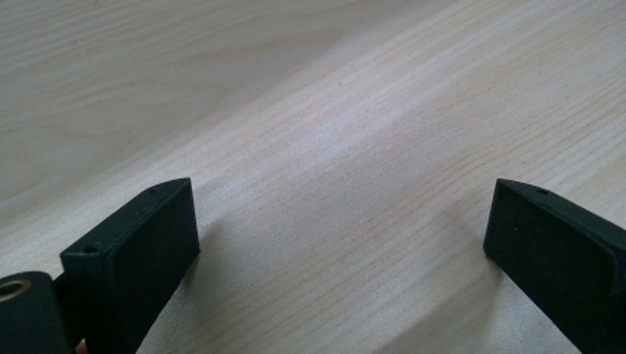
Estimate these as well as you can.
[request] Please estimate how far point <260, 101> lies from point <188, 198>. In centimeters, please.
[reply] 7.8 cm
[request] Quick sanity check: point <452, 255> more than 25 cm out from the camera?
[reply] No
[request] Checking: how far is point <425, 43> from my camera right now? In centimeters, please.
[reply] 17.4 cm
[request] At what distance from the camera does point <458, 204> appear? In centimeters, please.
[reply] 13.1 cm
